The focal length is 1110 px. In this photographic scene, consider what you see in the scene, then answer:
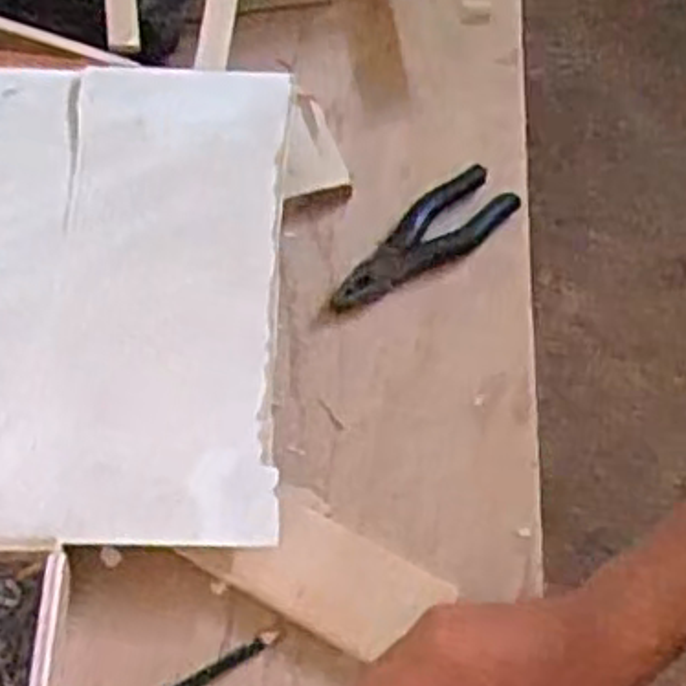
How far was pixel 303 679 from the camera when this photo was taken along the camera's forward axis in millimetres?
586

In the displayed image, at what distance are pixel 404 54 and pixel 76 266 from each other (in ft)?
1.01

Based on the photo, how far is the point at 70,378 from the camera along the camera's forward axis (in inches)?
24.96

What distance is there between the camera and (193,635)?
0.60 meters

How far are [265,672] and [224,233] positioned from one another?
0.823ft

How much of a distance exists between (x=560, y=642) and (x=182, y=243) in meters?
0.32

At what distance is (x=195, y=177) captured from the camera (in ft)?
2.22

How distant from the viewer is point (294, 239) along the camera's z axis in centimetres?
71.9

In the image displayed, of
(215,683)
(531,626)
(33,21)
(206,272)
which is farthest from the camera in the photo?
(33,21)

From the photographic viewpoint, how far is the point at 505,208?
2.429ft

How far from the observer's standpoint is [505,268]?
0.73m

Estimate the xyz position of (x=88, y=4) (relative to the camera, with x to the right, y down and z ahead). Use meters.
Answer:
(-0.178, -0.237, 0.758)

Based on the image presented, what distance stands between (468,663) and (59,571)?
220 mm

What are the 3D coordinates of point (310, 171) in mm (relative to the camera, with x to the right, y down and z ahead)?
(-22, -119, 758)

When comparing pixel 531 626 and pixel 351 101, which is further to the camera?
pixel 351 101

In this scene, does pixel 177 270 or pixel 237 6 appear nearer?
pixel 177 270

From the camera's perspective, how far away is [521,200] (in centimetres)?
74.1

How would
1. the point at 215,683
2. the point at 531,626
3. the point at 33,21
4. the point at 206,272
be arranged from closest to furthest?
the point at 531,626, the point at 215,683, the point at 206,272, the point at 33,21

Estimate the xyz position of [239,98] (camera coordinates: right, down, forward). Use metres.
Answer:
(-0.065, -0.154, 0.685)

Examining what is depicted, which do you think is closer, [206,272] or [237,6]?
[206,272]

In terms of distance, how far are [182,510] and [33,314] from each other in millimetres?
151

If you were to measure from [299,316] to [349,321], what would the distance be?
0.03 m

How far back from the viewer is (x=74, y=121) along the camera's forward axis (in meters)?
0.69
